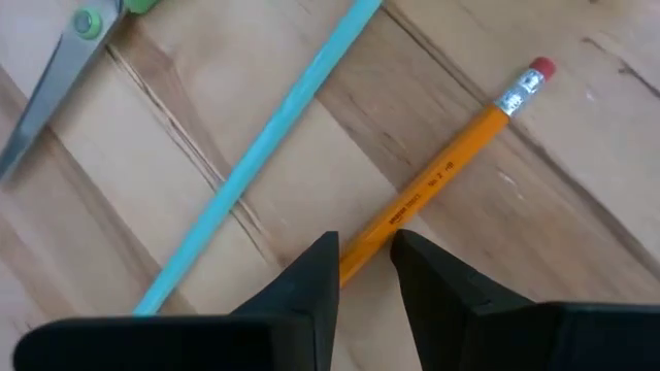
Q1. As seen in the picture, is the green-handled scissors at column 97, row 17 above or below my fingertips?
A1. above

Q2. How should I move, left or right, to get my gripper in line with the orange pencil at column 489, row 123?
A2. right

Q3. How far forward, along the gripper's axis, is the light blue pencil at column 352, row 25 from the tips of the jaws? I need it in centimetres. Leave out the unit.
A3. 1.8

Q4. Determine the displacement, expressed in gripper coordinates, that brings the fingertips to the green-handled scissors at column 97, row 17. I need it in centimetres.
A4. 9.4 left; 7.1 up; 3.2 forward

